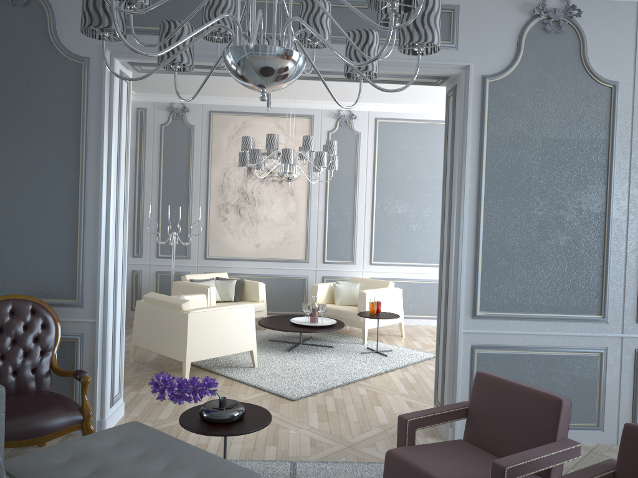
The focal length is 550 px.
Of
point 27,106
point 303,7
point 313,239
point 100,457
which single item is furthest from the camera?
point 313,239

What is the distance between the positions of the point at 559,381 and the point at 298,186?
4193 millimetres

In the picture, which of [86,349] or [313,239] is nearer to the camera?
[86,349]

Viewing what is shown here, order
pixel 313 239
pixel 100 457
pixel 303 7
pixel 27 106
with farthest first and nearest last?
pixel 313 239 > pixel 27 106 > pixel 100 457 > pixel 303 7

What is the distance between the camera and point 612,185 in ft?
10.8

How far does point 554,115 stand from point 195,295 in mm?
3367

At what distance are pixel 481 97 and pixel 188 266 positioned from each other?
4578mm

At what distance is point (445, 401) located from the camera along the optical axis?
335cm

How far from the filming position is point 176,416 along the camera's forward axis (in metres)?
3.54

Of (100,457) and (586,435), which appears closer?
(100,457)

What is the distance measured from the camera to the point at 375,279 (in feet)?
21.0

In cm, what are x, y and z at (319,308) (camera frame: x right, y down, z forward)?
(1, 79, 551)

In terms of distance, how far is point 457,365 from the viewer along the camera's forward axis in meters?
3.28

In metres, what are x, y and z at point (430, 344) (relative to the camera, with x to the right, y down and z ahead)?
(1.19, 1.23, 5.89)

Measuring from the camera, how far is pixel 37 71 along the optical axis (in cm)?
317

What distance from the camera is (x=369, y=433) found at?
11.1ft

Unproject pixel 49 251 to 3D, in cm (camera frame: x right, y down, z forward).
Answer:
(-156, 13, 319)

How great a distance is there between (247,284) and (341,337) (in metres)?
1.24

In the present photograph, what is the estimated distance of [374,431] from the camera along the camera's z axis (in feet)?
11.2

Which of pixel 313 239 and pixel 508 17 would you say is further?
pixel 313 239

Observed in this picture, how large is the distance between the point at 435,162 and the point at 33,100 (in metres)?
4.87

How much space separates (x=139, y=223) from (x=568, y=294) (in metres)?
5.12

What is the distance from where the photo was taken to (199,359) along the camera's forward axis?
4290 millimetres
